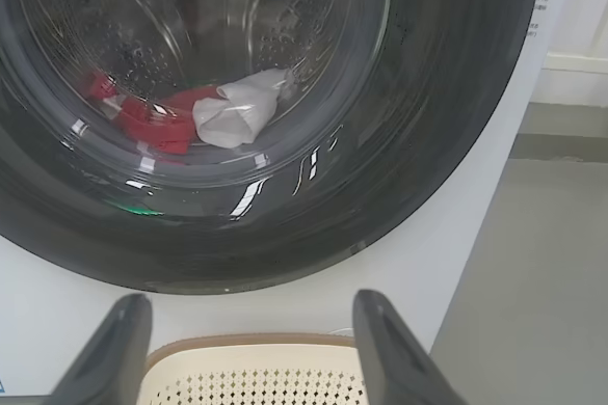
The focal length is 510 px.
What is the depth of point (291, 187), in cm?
45.3
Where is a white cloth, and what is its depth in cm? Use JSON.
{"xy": [234, 114], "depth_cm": 52.3}
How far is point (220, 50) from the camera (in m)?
0.51
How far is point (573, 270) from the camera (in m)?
0.98
